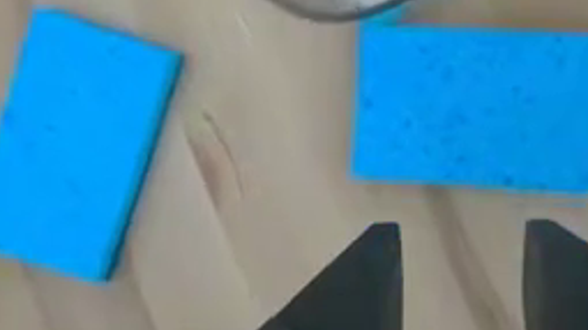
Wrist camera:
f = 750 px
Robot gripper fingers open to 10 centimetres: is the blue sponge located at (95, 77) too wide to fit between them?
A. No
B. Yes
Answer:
A
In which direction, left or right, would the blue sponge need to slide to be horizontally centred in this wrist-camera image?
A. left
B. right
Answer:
B
